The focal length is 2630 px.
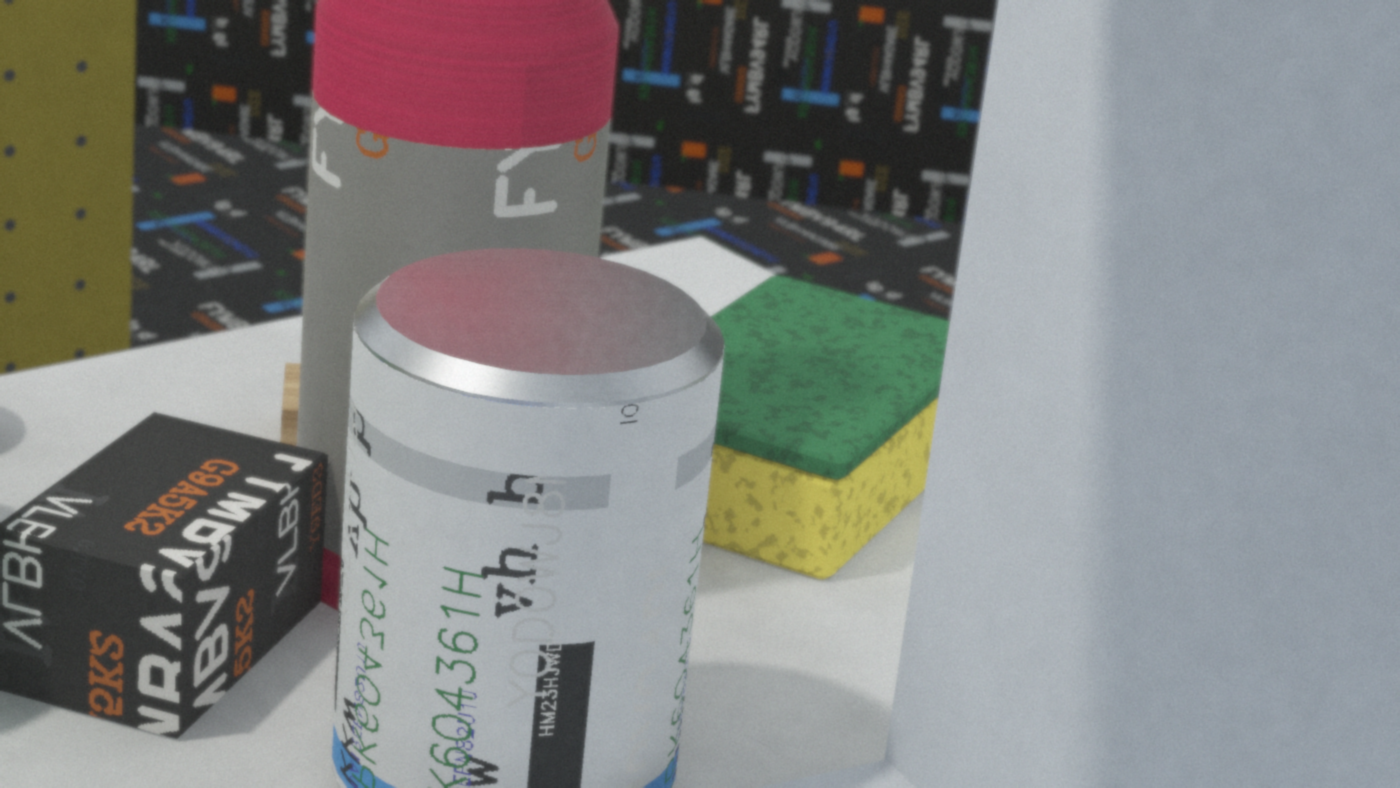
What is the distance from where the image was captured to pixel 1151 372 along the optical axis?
18.48 inches

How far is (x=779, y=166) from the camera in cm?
315.6

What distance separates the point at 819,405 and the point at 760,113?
247.2 cm

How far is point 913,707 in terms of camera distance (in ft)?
1.806

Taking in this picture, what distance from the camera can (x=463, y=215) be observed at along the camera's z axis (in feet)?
1.910

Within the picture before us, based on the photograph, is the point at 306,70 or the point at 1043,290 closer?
the point at 1043,290

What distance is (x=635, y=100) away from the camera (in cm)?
313.6

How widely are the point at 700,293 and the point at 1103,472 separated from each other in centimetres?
36.9

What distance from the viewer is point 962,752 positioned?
1.760 ft

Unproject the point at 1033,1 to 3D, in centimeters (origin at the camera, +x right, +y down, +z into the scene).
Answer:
(6.2, -7.3, 48.7)

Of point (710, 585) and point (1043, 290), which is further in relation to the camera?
point (710, 585)

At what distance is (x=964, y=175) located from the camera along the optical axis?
3.144 m

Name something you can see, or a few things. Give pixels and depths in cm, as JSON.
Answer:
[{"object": "sponge", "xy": [819, 422], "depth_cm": 67.3}]

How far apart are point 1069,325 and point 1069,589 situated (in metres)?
0.051

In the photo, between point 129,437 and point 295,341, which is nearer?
point 129,437

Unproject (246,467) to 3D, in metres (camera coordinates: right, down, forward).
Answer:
(-0.104, 0.017, 0.603)

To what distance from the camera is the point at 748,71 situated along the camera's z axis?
3.112m

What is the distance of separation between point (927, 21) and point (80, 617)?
2.585 metres
